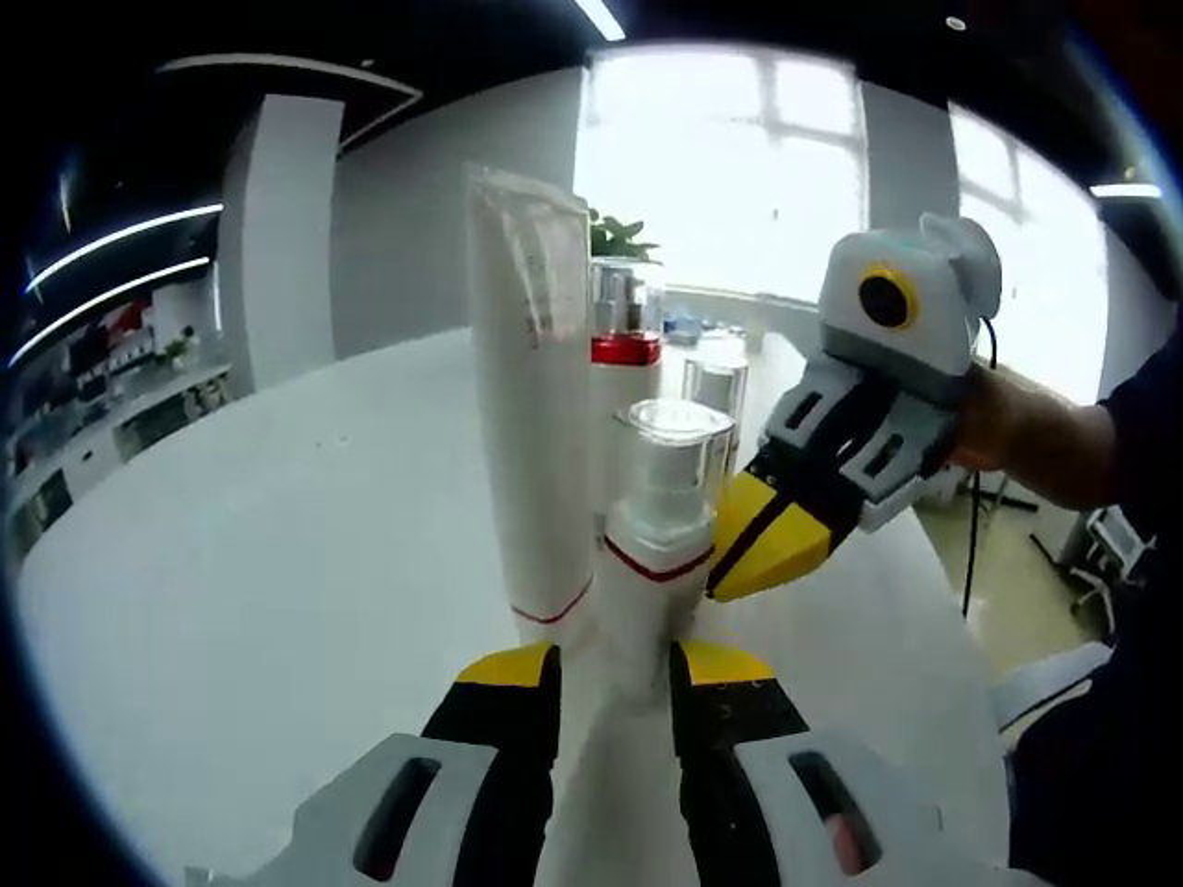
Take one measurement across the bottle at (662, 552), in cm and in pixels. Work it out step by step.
Actual span ≈ 3.0 cm
Edges: (603, 542), (709, 561)
Span in pixels = √((709 - 603)² + (561 - 542)²) = 108 px
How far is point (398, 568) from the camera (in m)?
0.21
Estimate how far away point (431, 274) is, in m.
2.25
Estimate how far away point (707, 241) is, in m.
1.90
